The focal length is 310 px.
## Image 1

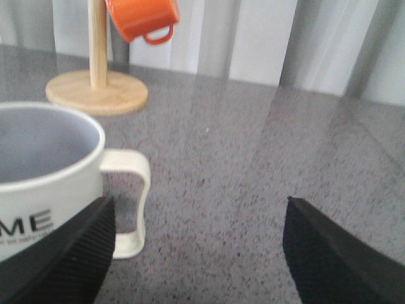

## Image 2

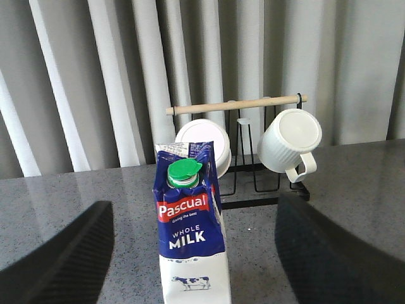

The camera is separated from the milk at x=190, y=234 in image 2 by 29.9 cm.
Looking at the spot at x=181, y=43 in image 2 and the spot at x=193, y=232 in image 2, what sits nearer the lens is the spot at x=193, y=232 in image 2.
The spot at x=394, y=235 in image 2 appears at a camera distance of 45.8 cm.
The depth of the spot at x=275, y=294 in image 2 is 38.4 cm.
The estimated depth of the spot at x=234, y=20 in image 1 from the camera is 53.6 cm.
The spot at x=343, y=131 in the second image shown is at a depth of 75.7 cm.
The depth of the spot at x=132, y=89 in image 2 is 66.4 cm.
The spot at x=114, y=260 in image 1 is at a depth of 21.4 cm.
